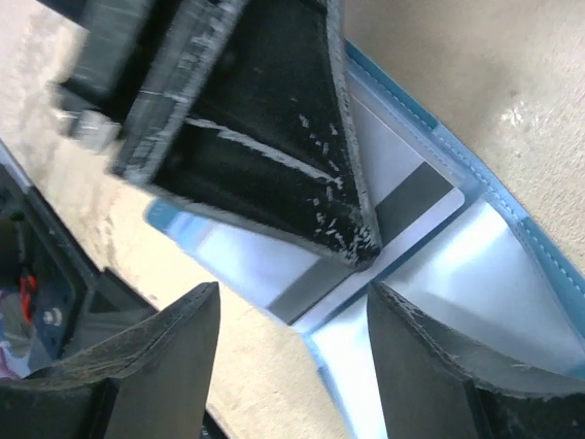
**please estimate depth for the spot at x=18, y=86**
15.9 inches.

**The spot at x=108, y=254 and the spot at x=330, y=92: which is further from the camera?**
The spot at x=108, y=254.

**Estimate how far from the lens the spot at x=501, y=94 is.**
5.7 inches.

**Depth-wise, the spot at x=302, y=223 or the spot at x=357, y=317: which comes first?**
The spot at x=302, y=223.

**How much distance separates the camera from the spot at x=300, y=366?**
7.9 inches.

**How far is the spot at x=302, y=223 from the spot at x=330, y=92?**
1.6 inches.

